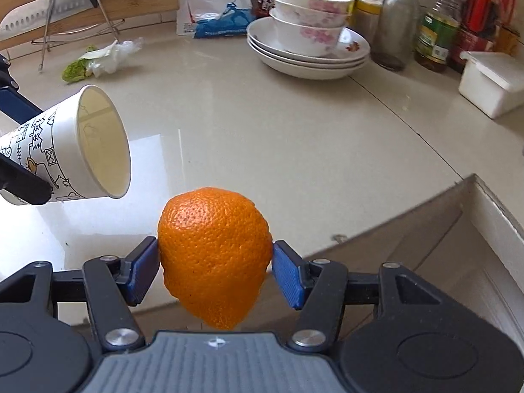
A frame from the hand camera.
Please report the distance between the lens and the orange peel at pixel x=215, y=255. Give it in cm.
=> Around 12.6 centimetres.
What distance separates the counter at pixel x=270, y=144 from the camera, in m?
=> Around 0.313 metres.
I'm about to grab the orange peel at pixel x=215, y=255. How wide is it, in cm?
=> Around 4.9 centimetres.
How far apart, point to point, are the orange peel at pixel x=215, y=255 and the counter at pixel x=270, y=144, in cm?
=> Around 20.4 centimetres.
